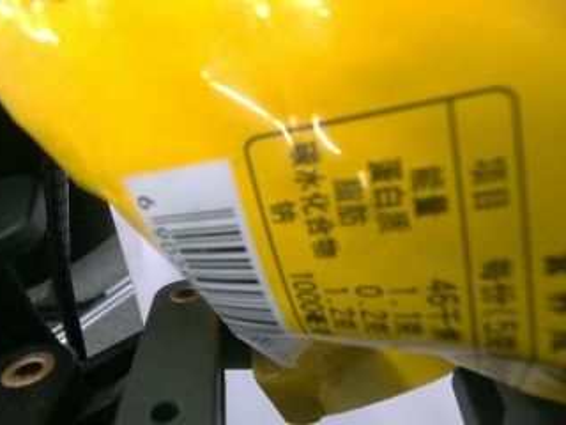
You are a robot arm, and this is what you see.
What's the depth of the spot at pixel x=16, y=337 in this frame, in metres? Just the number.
0.305
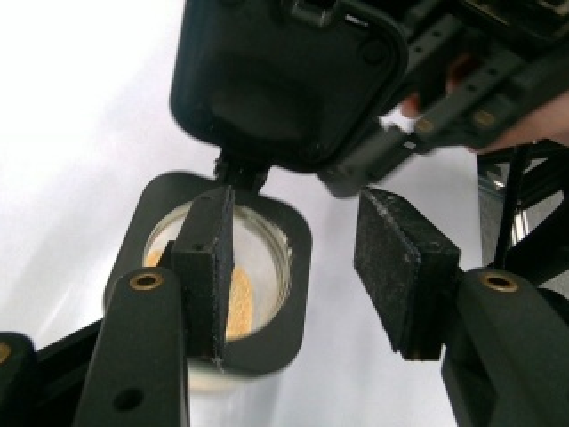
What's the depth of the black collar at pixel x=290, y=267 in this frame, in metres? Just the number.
0.157
